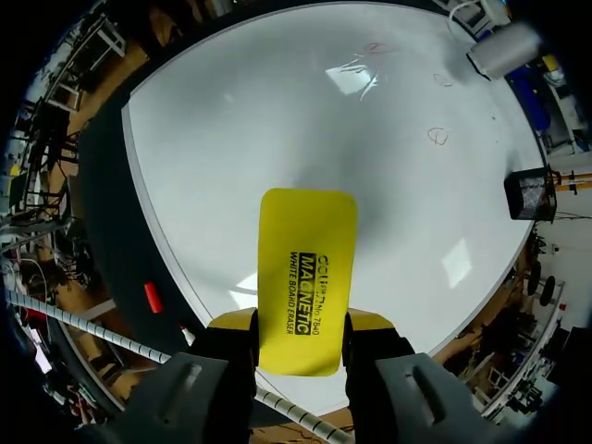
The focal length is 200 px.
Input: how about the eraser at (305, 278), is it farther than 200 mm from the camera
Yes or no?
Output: no
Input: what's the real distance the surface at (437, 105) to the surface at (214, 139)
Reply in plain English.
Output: Measured point to point, the surface at (437, 105) and the surface at (214, 139) are 28.4 cm apart.
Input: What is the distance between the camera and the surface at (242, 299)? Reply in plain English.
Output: Seen from the camera, the surface at (242, 299) lies at a depth of 18.0 cm.
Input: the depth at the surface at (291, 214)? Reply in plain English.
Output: Seen from the camera, the surface at (291, 214) lies at a depth of 8.9 cm.
